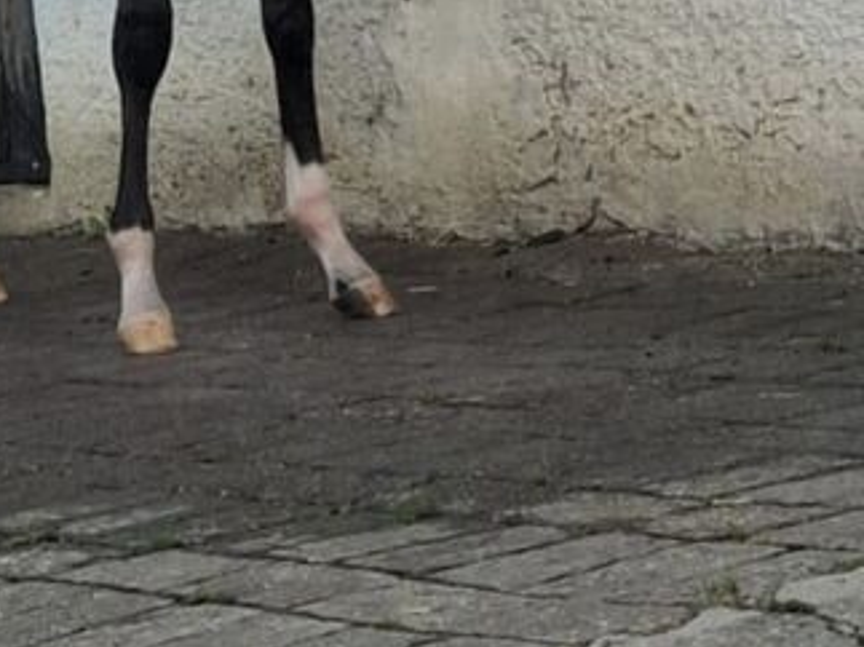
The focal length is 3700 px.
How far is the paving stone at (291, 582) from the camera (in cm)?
477.7
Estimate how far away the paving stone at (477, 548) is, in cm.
489.8
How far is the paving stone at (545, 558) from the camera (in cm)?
475.4
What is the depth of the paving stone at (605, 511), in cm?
507.4
